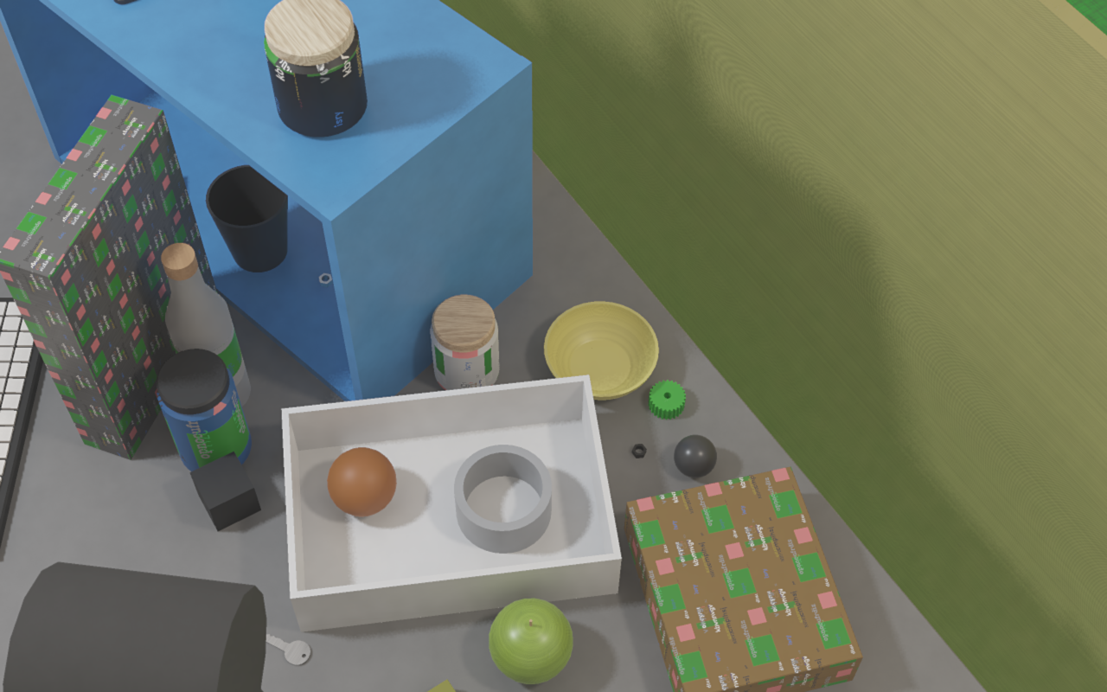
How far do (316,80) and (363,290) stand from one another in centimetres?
21.3

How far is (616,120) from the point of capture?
225.5 centimetres

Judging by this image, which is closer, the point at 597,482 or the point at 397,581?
the point at 397,581

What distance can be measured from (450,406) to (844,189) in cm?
57.6

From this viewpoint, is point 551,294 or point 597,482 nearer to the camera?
point 597,482

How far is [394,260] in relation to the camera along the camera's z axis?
142.1cm

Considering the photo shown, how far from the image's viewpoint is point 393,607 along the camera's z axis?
142.5 centimetres

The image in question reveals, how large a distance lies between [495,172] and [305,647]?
480 millimetres

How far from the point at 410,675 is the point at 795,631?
35.3 cm

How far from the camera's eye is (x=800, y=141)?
1832 mm

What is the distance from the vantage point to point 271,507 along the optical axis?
4.966 feet

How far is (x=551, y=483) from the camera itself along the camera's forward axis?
58.01 inches

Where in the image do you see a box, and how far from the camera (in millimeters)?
(740, 588), 1408 millimeters

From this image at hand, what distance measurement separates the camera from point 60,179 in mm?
1340

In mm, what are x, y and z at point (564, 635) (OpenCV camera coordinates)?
(10, 259, 1380)

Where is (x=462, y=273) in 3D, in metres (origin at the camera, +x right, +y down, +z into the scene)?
(-0.091, -0.072, 1.541)

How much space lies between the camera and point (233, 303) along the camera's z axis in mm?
1633

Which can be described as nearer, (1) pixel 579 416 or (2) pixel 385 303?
(2) pixel 385 303
